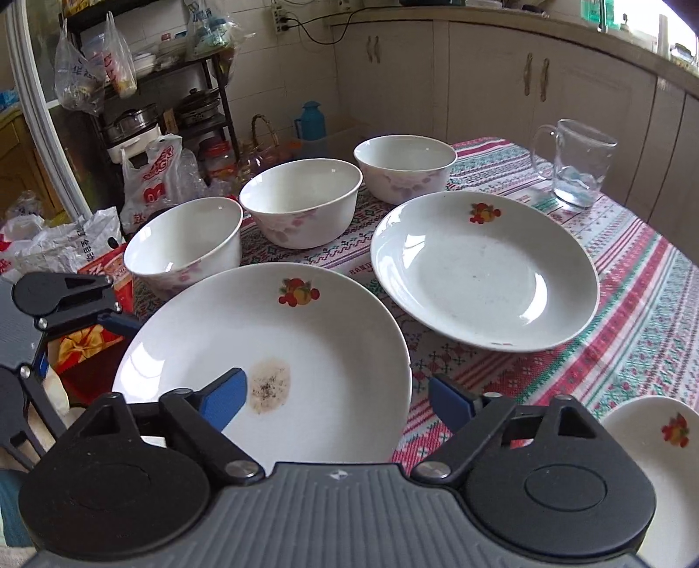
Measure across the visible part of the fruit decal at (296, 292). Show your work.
True size ≈ 3.0 cm
Edges: (280, 292), (320, 292)
Size in the image = 320 - 280 = 40 px
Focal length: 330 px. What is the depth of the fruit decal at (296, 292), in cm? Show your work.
Distance = focal length * true size / size in the image = 330 * 3.0 / 40 = 24.8 cm
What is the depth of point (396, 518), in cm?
4.2
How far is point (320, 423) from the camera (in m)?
0.178
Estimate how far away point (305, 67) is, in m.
1.432
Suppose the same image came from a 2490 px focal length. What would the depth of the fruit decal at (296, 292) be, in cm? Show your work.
Distance = focal length * true size / size in the image = 2490 * 3.0 / 40 = 186.8 cm
